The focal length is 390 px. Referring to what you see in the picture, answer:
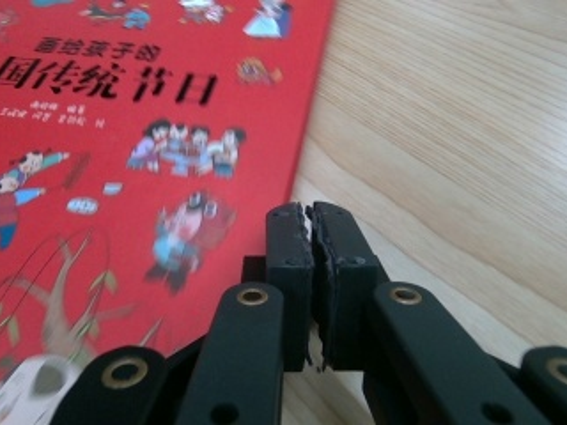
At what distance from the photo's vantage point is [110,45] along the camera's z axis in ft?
0.506

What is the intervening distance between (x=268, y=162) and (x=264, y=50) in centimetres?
5.5

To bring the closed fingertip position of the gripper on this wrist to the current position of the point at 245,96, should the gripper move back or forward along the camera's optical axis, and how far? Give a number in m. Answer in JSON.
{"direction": "forward", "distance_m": 0.027}

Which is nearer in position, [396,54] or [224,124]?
[224,124]

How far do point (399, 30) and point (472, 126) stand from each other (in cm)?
5.7

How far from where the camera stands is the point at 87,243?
0.109m

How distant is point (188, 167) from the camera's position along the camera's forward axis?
0.123 metres

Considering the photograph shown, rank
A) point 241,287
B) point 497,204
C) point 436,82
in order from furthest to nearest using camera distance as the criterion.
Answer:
point 436,82, point 497,204, point 241,287

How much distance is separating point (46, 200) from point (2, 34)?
3.87 inches

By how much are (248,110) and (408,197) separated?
2.44 inches

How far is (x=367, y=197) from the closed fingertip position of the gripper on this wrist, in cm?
2.6

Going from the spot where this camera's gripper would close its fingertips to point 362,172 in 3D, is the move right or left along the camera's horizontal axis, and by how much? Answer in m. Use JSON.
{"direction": "right", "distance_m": 0.020}

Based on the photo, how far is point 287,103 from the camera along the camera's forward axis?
0.456 feet

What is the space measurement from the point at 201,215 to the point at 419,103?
92 millimetres

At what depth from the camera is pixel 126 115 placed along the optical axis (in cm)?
13.4

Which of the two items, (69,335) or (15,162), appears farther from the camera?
(15,162)

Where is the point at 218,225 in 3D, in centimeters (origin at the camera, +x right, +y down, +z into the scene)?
(-1.6, 0.3, 9.7)

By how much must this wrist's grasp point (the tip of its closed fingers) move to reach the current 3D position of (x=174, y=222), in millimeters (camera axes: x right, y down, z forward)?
(-38, -4, 0)

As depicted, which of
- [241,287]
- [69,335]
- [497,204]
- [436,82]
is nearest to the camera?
[241,287]

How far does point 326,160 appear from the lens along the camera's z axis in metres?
0.132

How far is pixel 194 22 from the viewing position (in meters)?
0.161

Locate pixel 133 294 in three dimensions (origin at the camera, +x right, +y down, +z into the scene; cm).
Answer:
(-4.0, 2.2, 10.1)

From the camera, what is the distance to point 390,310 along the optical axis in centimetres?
6.4

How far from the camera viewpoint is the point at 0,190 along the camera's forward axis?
0.392ft

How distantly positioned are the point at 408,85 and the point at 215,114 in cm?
7.4

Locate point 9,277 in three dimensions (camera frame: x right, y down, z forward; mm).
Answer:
(-76, 18, 104)
